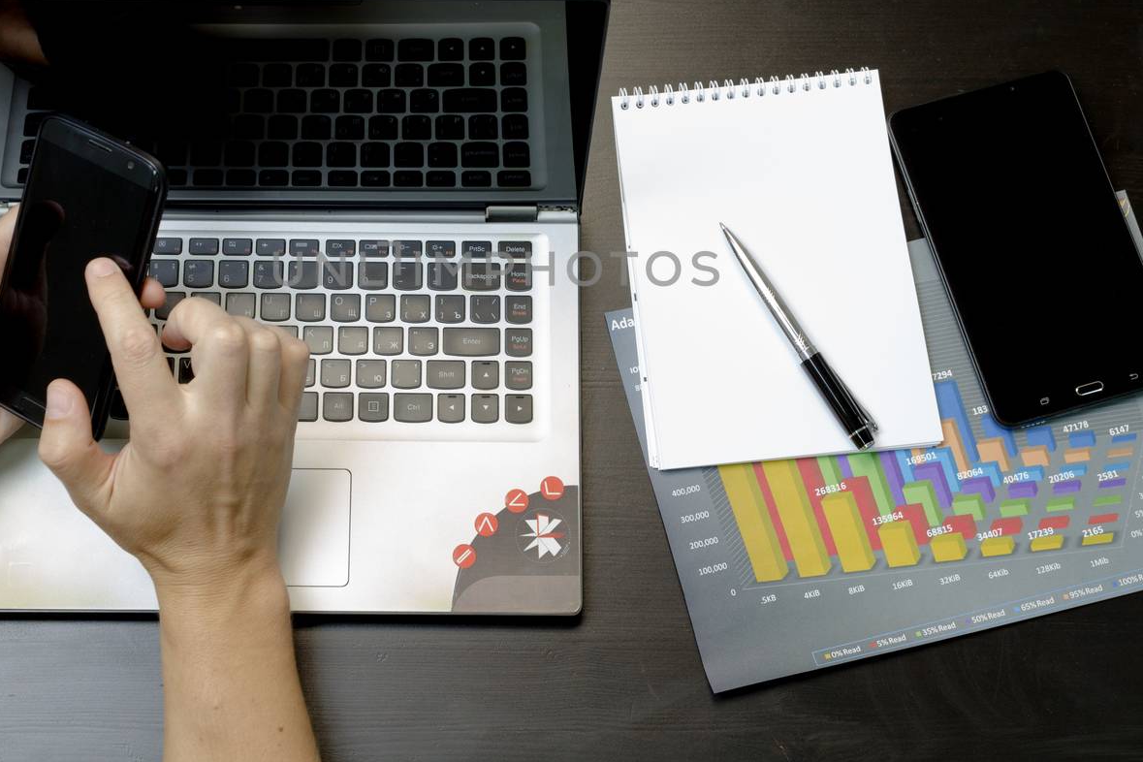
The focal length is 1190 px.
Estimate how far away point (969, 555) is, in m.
0.584
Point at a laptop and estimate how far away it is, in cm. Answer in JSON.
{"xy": [316, 243], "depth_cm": 58.9}
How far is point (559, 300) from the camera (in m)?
0.589
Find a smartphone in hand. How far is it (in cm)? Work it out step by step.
Position in the image: (52, 262)
Edges: (24, 421), (105, 135)
Span in the image = √((105 - 24)² + (421 - 135)²) = 297 px
Actual span ≈ 13.3 cm
Depth = focal length × actual span / span in the image = 1190 × 13.3 / 297 = 53.3 cm
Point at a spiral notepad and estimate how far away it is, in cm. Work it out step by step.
Position in the image: (802, 246)
Edges: (740, 82), (826, 479)
Span in the image = √((826 - 740)² + (479 - 82)²) = 406 px
Actual span ≈ 20.7 cm
Depth = focal length × actual span / span in the image = 1190 × 20.7 / 406 = 60.7 cm
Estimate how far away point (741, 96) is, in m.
0.621
